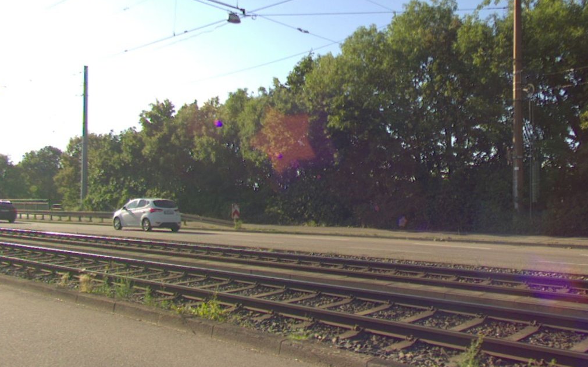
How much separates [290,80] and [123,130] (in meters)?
15.0

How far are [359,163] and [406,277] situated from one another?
2013cm

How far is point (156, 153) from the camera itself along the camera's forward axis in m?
42.0

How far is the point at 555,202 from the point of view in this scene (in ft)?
79.3

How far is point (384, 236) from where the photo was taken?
25.4 meters

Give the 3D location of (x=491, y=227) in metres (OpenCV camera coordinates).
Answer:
(8.96, 1.95, 25.73)

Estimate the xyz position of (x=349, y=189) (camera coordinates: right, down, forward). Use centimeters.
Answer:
(302, 33, 3102)

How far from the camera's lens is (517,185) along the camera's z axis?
82.1 feet

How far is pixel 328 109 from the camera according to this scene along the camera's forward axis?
1212 inches

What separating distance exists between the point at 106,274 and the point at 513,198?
19052 millimetres

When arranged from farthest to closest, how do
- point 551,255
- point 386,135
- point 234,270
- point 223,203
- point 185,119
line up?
1. point 185,119
2. point 223,203
3. point 386,135
4. point 551,255
5. point 234,270

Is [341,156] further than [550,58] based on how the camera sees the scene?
Yes

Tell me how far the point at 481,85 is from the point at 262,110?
12.6 metres

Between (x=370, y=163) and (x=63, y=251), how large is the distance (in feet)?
58.3

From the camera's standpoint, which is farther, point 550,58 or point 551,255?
point 550,58

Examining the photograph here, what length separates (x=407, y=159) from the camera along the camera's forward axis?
29.7 metres

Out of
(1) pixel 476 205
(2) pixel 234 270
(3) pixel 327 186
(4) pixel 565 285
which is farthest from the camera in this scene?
(3) pixel 327 186

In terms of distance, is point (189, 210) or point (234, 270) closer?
point (234, 270)

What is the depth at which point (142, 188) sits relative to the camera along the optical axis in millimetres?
43080

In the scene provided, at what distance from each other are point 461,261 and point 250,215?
23.1 meters

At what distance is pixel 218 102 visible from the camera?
49.4 m

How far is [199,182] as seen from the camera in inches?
1557

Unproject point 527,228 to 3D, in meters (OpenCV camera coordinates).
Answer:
(10.13, 1.89, 24.41)
